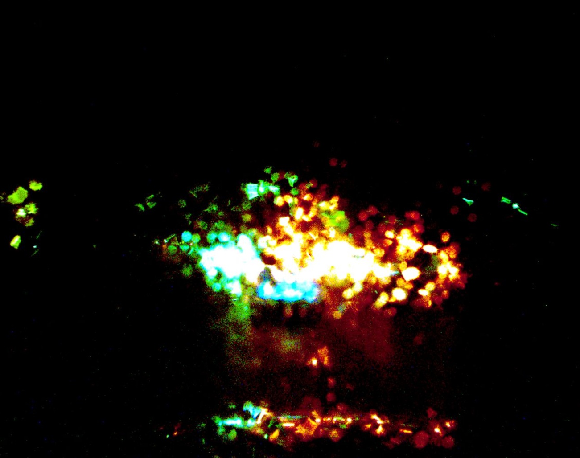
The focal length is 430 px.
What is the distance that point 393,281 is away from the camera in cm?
1068

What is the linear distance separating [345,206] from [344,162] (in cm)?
546

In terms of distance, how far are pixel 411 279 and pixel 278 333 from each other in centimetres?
442

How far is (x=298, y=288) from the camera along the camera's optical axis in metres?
9.66

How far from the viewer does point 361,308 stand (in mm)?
10582

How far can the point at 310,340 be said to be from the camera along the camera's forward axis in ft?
31.0

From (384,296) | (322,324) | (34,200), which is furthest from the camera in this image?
(34,200)

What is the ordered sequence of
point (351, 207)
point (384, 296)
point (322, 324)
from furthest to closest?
1. point (351, 207)
2. point (384, 296)
3. point (322, 324)

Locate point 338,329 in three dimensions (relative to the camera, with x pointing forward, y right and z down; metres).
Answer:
(7.95, 0.91, 1.85)

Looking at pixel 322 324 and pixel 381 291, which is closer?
pixel 322 324

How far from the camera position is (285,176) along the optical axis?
29.4 meters

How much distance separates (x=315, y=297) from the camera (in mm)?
9639

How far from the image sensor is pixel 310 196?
183 ft

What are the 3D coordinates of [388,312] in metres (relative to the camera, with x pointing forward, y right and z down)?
(10.34, 2.41, 1.99)

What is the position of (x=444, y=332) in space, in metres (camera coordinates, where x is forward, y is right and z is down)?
(7.50, 2.75, 1.79)

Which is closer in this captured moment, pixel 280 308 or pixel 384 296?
pixel 280 308

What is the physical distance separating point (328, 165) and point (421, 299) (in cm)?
4566

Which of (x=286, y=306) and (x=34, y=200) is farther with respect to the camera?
(x=34, y=200)

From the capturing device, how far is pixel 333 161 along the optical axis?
5507 centimetres

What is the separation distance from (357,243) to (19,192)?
3927 cm

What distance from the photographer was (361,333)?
761 cm

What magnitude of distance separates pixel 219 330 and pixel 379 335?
2966mm

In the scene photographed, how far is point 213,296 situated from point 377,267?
5846 mm
